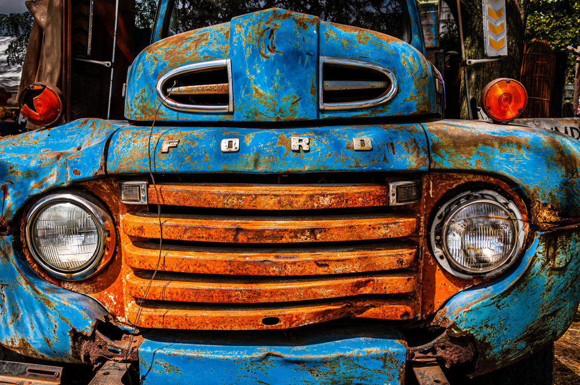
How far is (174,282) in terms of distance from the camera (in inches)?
67.5

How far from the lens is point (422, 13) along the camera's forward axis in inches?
126

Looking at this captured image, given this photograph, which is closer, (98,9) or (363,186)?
(363,186)

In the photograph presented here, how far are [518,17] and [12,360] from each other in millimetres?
7587

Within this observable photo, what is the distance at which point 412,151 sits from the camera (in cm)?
173

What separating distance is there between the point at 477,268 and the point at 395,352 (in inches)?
19.6

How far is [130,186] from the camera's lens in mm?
1772

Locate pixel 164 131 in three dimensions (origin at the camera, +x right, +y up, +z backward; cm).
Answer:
(-56, 27, -183)

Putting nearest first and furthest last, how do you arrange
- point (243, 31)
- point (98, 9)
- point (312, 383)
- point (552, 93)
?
point (312, 383), point (243, 31), point (98, 9), point (552, 93)

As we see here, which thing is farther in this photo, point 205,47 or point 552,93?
point 552,93

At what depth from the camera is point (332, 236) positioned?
167cm

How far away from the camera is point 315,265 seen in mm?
1658

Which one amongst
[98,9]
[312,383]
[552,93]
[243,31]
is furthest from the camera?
[552,93]

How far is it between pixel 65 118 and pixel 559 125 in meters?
5.03

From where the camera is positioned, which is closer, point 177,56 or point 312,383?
point 312,383

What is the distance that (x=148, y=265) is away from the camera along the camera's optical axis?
67.6 inches

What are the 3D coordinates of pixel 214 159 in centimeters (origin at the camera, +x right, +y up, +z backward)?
(-31, 14, -172)

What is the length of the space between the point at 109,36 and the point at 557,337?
3.89 m

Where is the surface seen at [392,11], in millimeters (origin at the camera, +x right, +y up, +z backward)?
(723, 1275, -2906)

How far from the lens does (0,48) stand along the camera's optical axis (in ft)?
46.0

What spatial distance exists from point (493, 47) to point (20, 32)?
29.4 ft

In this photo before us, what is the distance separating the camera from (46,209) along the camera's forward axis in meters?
1.79

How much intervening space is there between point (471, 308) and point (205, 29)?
5.96 feet
